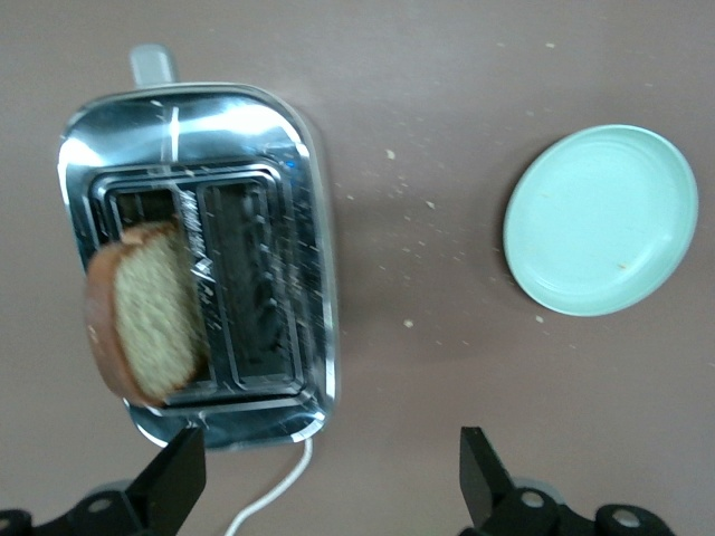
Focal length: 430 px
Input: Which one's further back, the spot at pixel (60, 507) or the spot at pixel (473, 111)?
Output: The spot at pixel (60, 507) sits farther back.
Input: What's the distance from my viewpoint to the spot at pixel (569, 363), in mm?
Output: Close to 517mm.
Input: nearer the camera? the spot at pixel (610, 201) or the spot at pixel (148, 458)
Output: the spot at pixel (610, 201)
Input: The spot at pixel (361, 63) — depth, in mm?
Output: 405mm.
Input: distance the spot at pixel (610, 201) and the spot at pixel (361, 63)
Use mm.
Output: roughly 293mm
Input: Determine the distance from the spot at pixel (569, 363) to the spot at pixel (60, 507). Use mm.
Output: About 655mm.
